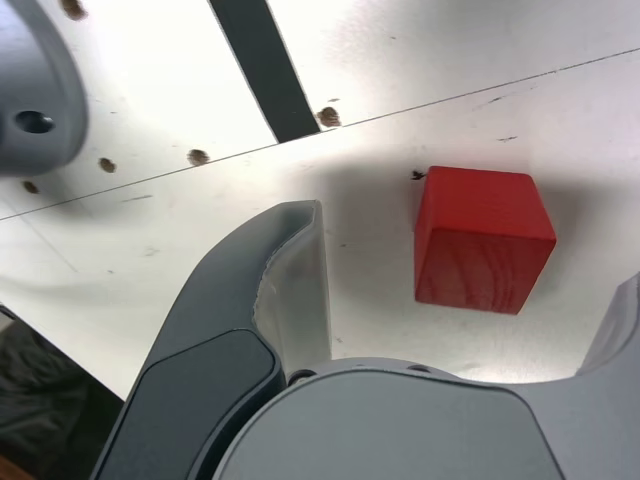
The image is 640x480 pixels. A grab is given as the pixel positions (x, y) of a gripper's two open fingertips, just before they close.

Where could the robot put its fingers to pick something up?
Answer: [[365, 210], [534, 289]]

